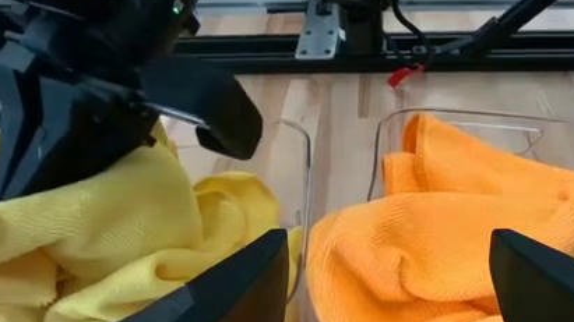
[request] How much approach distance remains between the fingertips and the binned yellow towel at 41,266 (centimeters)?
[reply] 9.8 cm along the approach axis.
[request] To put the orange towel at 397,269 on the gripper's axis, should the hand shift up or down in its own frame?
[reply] It's down in the gripper's frame.
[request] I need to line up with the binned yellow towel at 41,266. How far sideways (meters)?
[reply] Approximately 0.167 m to the left.
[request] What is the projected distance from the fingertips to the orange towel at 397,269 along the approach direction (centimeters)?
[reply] Approximately 10.7 cm.
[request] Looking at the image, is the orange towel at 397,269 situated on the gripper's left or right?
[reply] Going by the photo, right.
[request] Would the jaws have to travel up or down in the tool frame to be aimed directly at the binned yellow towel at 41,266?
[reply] It's down in the gripper's frame.
